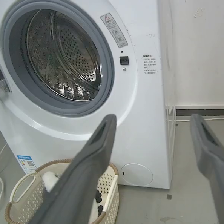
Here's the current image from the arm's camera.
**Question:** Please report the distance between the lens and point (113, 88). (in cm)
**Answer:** That's 53 cm.

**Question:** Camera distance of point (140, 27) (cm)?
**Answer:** That's 42 cm.

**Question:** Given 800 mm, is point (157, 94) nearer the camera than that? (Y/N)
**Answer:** Y

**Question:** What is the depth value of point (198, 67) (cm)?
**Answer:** The depth is 89 cm.

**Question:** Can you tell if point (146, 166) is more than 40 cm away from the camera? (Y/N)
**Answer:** Y

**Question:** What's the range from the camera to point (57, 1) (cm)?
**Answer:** Roughly 49 cm.

